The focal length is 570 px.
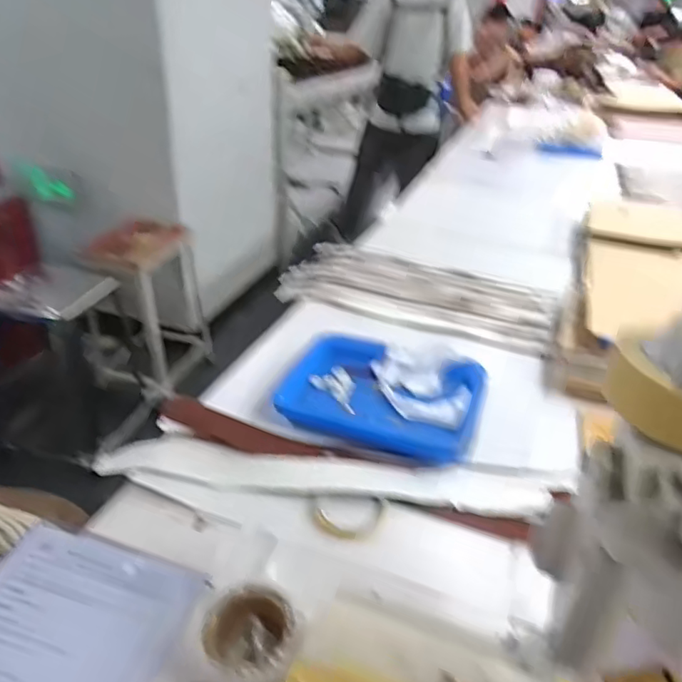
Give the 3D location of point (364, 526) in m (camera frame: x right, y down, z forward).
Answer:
(0.027, 0.214, 0.659)

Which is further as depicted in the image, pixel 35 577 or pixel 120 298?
pixel 120 298

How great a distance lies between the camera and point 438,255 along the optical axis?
5.797 feet

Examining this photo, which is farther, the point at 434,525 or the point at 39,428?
the point at 39,428

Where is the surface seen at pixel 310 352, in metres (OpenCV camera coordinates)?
(-0.048, 0.019, 0.900)

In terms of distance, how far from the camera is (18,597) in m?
0.548

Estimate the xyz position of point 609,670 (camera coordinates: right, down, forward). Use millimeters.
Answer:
(133, 163, 284)

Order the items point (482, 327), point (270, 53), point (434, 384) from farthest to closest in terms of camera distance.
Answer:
point (270, 53)
point (482, 327)
point (434, 384)

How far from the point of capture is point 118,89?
1.824 metres

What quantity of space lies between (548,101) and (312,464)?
209.0 cm

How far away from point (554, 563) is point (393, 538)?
1.163 ft

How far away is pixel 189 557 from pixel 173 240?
4.429 feet

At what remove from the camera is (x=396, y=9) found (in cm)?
228.6

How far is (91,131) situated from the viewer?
183.1 cm

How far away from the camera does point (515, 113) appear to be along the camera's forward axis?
2.560 meters

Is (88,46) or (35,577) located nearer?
(35,577)

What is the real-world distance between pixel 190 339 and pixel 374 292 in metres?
1.068

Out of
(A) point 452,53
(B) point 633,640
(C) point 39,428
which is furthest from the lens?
(A) point 452,53

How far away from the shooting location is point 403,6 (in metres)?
2.276

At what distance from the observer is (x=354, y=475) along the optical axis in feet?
2.362

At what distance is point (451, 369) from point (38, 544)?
0.578 meters

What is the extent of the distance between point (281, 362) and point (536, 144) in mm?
1746

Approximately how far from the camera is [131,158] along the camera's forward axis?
1.887 meters
